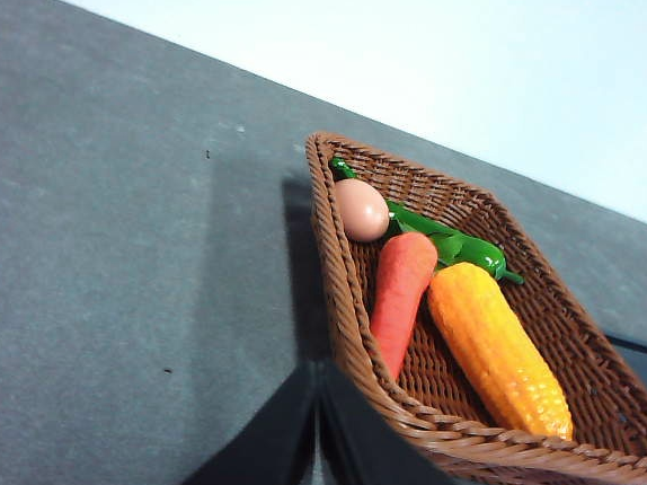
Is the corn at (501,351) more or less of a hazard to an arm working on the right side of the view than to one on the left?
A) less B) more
B
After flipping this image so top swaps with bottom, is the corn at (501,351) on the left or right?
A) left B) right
B
